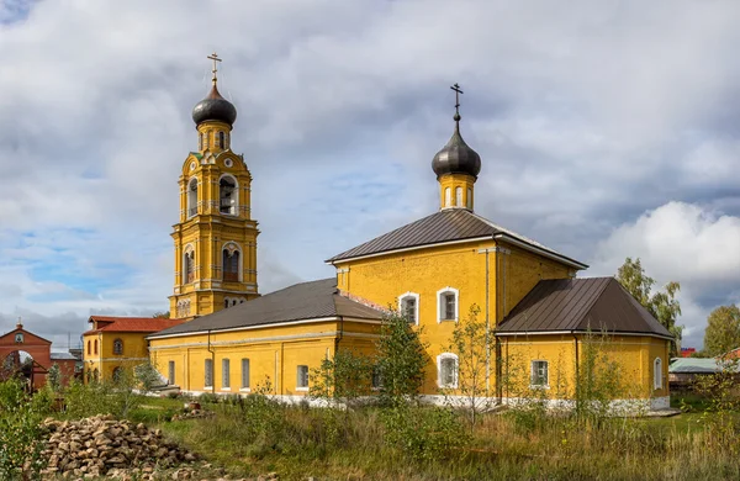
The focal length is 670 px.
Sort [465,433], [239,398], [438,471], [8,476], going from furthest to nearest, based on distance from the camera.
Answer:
[239,398] > [465,433] > [438,471] > [8,476]

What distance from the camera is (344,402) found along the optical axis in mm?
16281

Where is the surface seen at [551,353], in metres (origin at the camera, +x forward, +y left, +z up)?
(21.64, -5.89, -3.65)

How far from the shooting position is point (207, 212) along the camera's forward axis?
142 ft

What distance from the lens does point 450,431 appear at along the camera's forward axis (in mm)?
11977

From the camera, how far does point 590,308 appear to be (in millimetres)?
21562

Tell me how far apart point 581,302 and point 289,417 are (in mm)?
11538

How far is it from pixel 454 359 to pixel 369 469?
1219 centimetres

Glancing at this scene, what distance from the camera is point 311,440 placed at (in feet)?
45.0

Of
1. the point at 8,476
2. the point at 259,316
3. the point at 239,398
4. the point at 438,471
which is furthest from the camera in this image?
the point at 259,316

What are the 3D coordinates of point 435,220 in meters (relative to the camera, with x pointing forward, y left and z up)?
(27.45, -2.71, 0.84)

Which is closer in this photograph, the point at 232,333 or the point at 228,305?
the point at 232,333

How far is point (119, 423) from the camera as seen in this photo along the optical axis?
46.3 feet

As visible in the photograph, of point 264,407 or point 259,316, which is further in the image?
point 259,316

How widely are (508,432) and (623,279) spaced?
89.6 ft

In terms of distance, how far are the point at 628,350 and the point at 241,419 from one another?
12584 mm

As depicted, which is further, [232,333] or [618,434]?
[232,333]

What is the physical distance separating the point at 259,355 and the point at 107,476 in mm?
15487

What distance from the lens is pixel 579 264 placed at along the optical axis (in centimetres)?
2788

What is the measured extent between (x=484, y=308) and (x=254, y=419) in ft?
36.2

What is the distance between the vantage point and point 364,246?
91.6ft

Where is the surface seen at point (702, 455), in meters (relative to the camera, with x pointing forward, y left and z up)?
(11.48, -5.71, -3.70)

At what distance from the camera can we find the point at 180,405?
82.1ft
